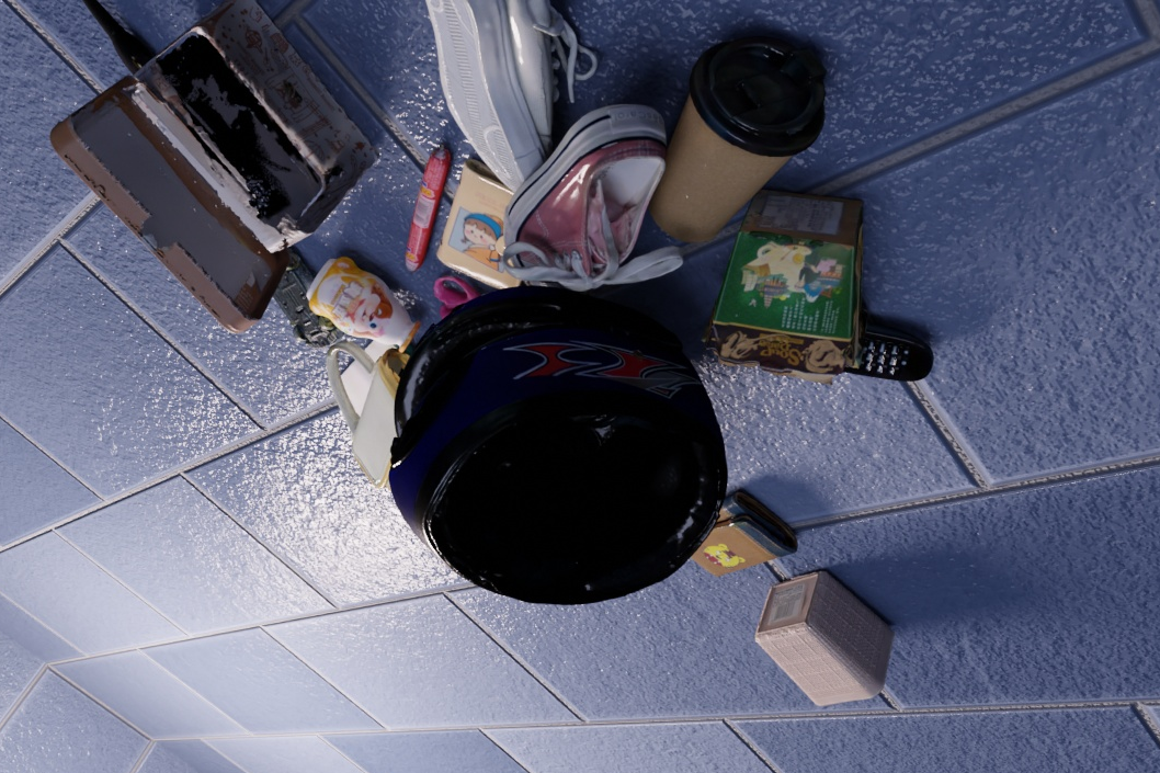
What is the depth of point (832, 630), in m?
1.014
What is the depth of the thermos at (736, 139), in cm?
69.3
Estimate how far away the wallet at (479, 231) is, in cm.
87.0
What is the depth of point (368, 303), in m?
0.944
